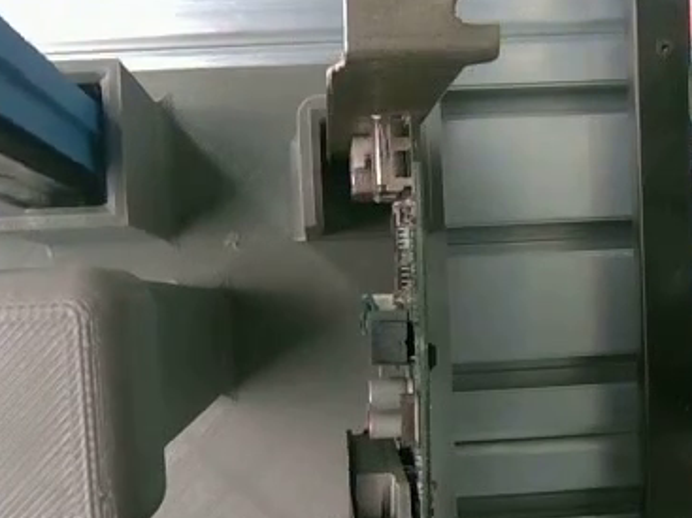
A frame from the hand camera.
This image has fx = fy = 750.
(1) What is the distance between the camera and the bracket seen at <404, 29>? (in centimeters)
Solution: approx. 11.0 cm
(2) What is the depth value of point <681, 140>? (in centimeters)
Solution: approx. 20.2 cm
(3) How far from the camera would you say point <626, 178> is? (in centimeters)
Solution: approx. 21.9 cm
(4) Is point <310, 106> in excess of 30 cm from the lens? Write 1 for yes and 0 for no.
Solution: 0
